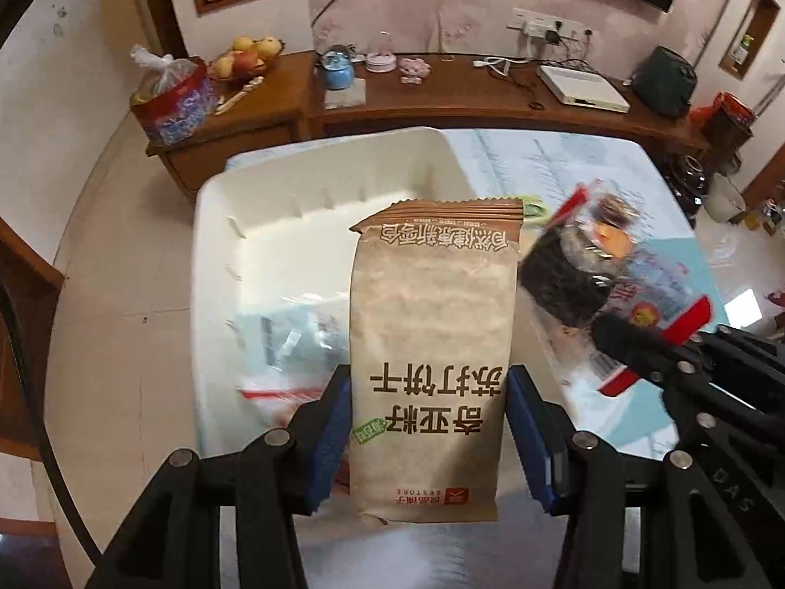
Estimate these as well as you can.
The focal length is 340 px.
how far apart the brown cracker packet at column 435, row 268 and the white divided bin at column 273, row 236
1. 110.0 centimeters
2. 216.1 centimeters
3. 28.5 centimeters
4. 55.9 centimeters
3.
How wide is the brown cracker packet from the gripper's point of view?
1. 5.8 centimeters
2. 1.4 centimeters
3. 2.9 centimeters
1.
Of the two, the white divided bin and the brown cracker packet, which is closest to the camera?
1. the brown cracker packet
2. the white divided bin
1.
